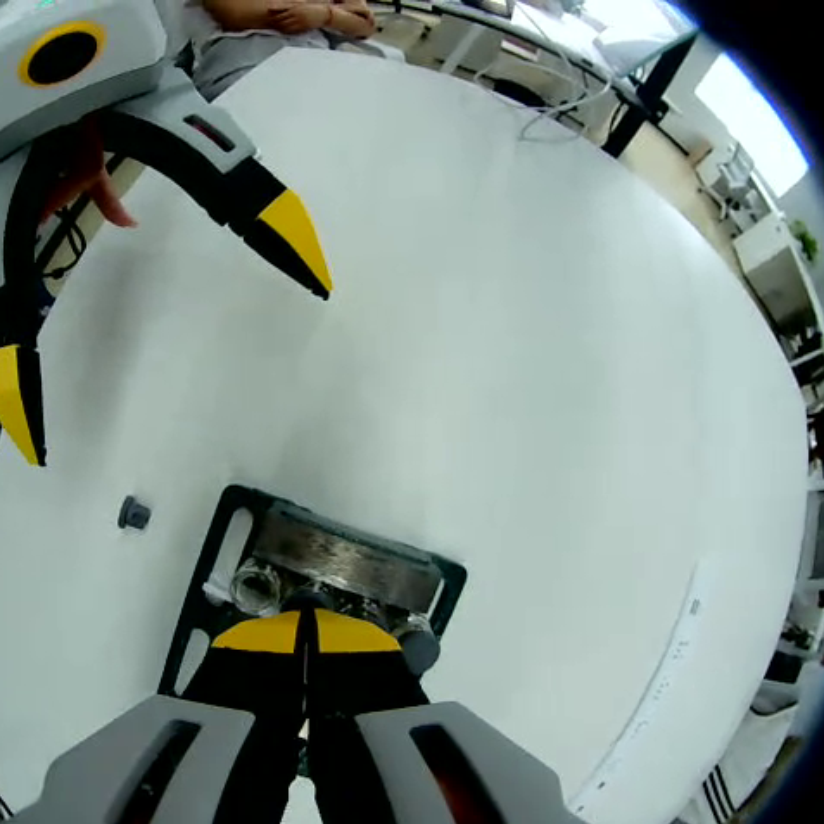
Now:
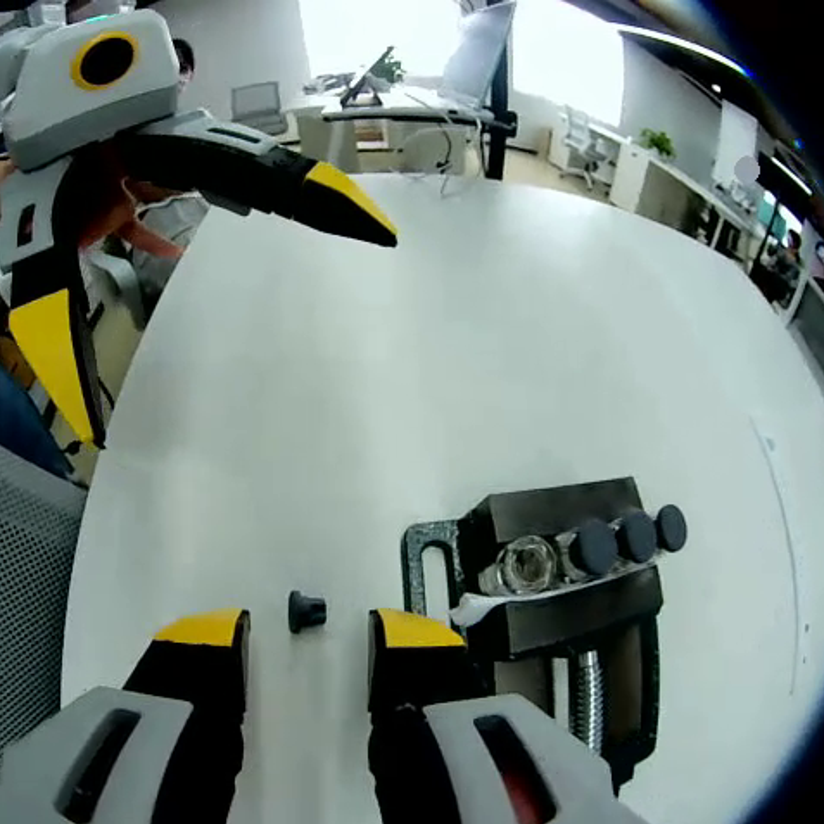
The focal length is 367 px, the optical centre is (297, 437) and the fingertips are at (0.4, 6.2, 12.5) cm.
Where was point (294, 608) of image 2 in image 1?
[125, 509]
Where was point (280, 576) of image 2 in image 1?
[129, 477]
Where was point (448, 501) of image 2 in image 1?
[277, 477]
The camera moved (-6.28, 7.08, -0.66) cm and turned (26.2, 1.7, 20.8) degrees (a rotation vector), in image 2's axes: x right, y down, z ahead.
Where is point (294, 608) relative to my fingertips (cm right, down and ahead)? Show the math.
In image 1: (125, 509)
Lens distortion: significant, but it mostly cancels in the depth
Corrected for the turn = (125, 509) rotated by (-26.2, -1.7, -20.8) degrees = (144, 801)
Parallax in y = 801 - 608 = 193 px
Pixels from centre = 801 - 437 = 364 px
Depth = (focal length * move down - pixels from centre * move ahead) / parallax = (367 * 7.08 - 364 * (-0.66)) / 193 = (2598.36 - (-240.24)) / 193 = 2838.6 / 193 = 14.7 cm
Right of the camera: about -0.1 cm
Down from the camera: about 7.4 cm
From the fingertips = (right, down, depth) - fingertips = (-0.1, 7.4, 14.7) - (0.4, 6.2, 12.5) = (-0.5, 1.2, 2.2) cm
Would closing now pinch that exact spot? no
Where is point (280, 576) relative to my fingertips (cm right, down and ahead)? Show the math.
In image 1: (129, 477)
Lens distortion: small
Corrected for the turn = (129, 477) rotated by (-26.2, -1.7, -20.8) degrees = (142, 749)
Parallax in y = 749 - 576 = 173 px
Pixels from centre = 749 - 437 = 312 px
Depth = (focal length * move down - pixels from centre * move ahead) / parallax = (367 * 7.08 - 312 * (-0.66)) / 173 = (2598.36 - (-205.92)) / 173 = 2804.28 / 173 = 16.2 cm
Right of the camera: about -0.8 cm
Down from the camera: about 6.5 cm
From the fingertips = (right, down, depth) - fingertips = (-0.8, 6.5, 16.2) - (0.4, 6.2, 12.5) = (-1.2, 0.3, 3.7) cm
Would closing now pinch that exact spot? no
